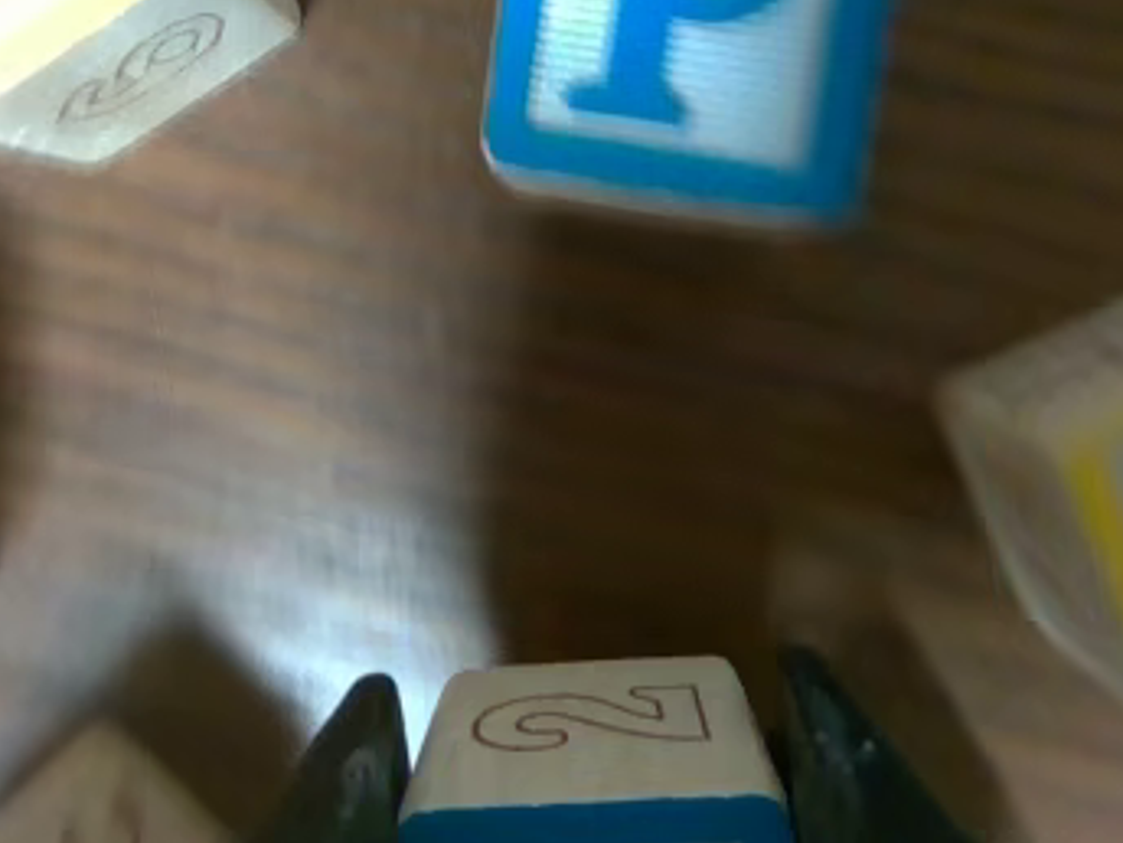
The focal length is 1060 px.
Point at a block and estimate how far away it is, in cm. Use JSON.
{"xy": [592, 811], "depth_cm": 7.3}
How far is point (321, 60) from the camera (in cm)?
11.6
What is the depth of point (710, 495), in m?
0.118
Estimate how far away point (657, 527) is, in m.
0.119
